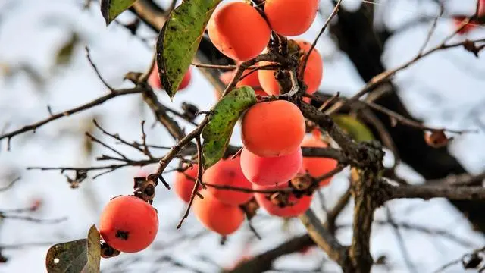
Judging by the image, how wide do you think the ripe orange persimmon at (273, 128) is? Roughly is fine.
About 5 cm.
From where this photo was taken, how far away is the thin twig at (411, 122)? Roughly is fine.
The thin twig at (411, 122) sits about 123 cm away.
What's the range from the camera to the ripe orange persimmon at (273, 128)? Roughly is fine.
84 cm from the camera.
